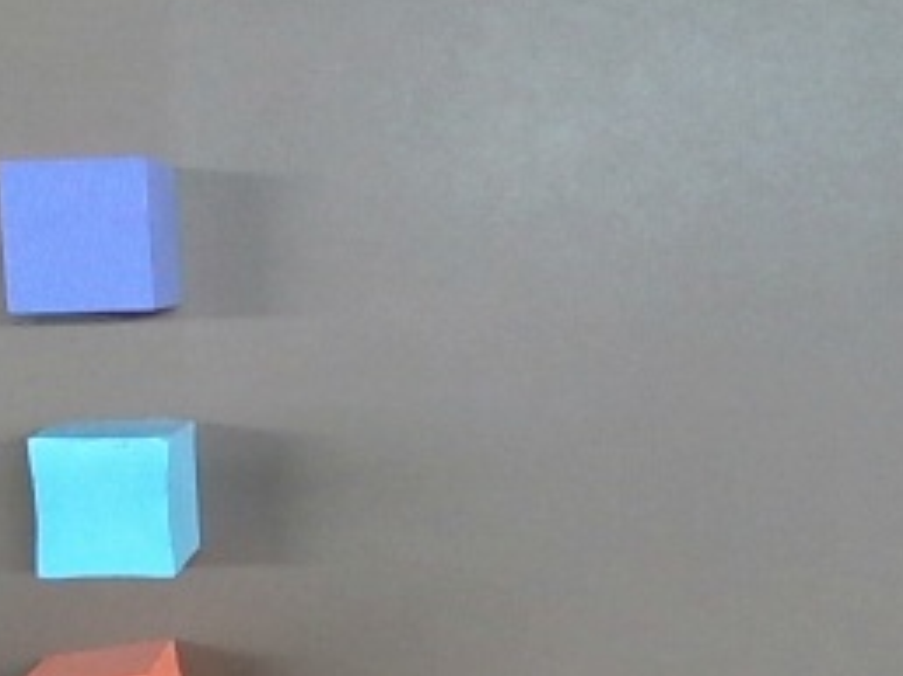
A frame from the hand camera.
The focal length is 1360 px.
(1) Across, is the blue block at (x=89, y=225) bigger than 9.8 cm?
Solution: nope
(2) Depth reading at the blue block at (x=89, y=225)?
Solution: Somewhere near 52.8 cm.
